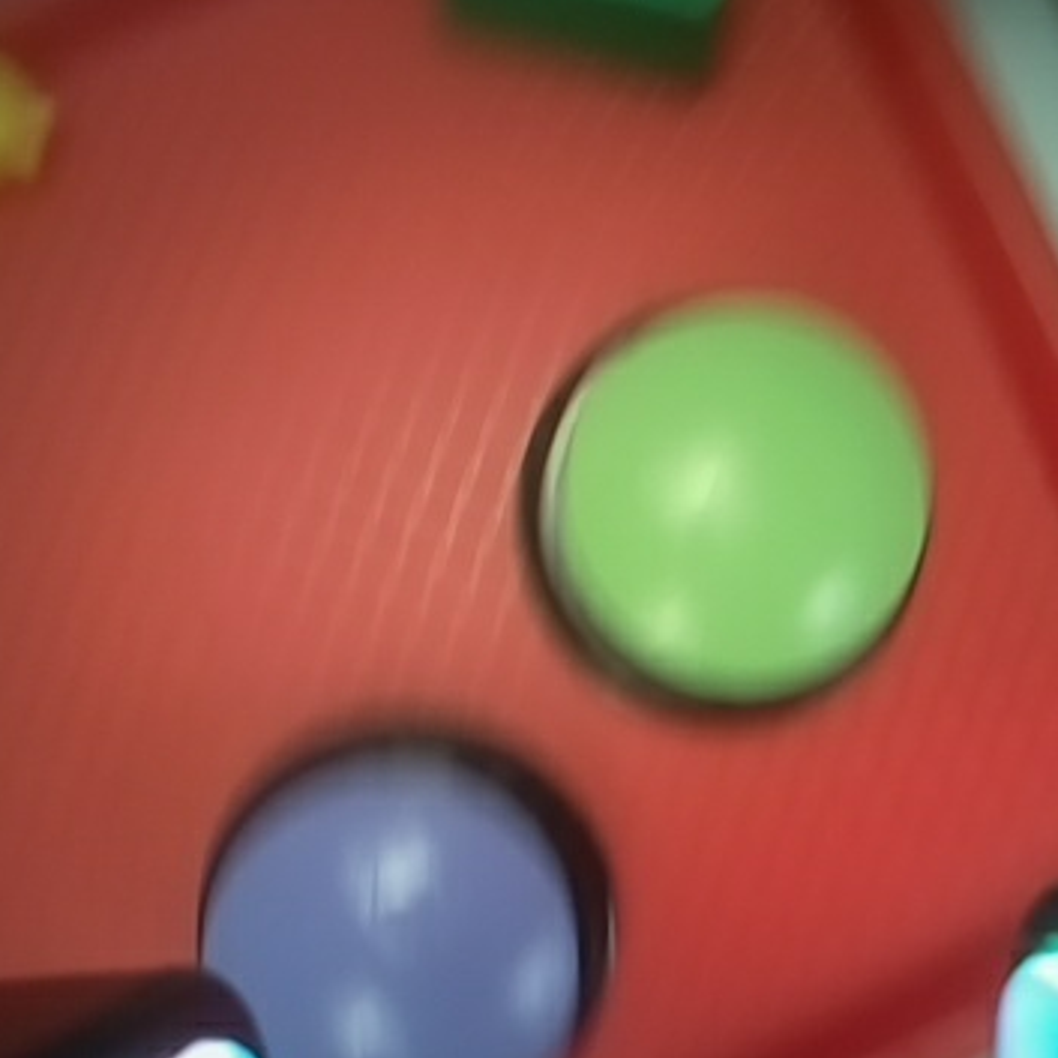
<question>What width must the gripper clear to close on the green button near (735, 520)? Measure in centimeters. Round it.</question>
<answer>Somewhere near 7 centimeters.</answer>
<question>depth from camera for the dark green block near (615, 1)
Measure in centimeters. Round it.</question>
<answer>About 19 centimeters from the camera.</answer>
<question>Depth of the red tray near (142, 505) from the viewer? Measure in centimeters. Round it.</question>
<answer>About 21 centimeters.</answer>
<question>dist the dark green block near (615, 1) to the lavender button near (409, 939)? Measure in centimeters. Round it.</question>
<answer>I get 19 centimeters.</answer>
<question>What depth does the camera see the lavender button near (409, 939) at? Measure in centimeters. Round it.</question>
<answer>The lavender button near (409, 939) sits about 18 centimeters away.</answer>
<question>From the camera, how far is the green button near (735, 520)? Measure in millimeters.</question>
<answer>The depth is 185 millimeters.</answer>
